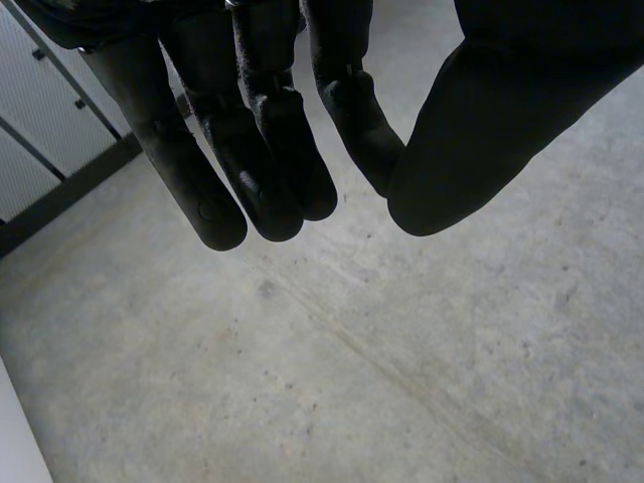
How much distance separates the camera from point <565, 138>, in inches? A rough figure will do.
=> Its depth is about 36 in.
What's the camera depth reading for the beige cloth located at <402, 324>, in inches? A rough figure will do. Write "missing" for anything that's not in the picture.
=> missing
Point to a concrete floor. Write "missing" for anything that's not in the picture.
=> <403, 382>
